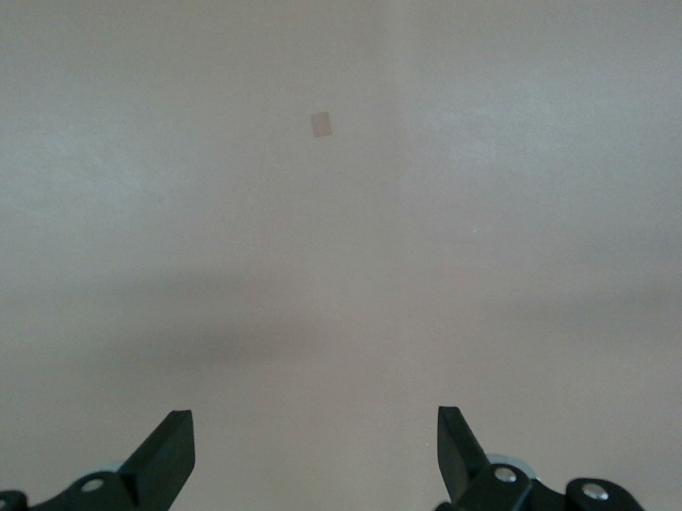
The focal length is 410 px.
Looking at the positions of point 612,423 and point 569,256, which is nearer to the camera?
point 569,256

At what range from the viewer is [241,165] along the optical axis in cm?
53.5

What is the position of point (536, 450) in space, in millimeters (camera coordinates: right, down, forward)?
(283, 281, 603)

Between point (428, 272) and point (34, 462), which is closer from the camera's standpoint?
point (428, 272)

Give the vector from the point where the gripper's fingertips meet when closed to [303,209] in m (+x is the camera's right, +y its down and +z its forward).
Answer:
(-0.044, -0.129, 0.380)

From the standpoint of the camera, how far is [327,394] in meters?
0.59

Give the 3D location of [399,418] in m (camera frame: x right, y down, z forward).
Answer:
(0.079, 0.229, 0.594)

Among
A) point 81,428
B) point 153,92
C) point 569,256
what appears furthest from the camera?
point 81,428

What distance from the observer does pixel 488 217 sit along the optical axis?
547 mm

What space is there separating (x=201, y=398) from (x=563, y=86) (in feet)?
2.11

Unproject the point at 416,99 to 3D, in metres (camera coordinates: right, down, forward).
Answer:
(0.091, -0.204, 0.522)

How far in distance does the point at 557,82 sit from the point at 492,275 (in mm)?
259

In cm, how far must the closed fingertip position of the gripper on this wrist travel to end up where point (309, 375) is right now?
43.2

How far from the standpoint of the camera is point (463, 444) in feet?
0.40

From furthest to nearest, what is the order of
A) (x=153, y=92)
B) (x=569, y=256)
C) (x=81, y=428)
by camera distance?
1. (x=81, y=428)
2. (x=569, y=256)
3. (x=153, y=92)

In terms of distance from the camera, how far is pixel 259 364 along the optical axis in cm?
58.0

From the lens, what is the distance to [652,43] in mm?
512

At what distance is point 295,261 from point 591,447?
1.680 feet

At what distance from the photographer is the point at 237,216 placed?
546 mm

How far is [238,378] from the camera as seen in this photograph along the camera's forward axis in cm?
58.3

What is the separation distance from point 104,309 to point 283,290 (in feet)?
0.82

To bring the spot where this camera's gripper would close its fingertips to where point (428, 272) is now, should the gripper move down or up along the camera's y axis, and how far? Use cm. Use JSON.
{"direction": "up", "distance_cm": 4.6}

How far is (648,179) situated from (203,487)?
0.76 metres

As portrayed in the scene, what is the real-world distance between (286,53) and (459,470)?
20.36 inches

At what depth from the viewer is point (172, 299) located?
0.56m

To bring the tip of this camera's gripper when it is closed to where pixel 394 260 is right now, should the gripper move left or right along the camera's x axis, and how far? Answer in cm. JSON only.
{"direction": "right", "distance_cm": 7.8}
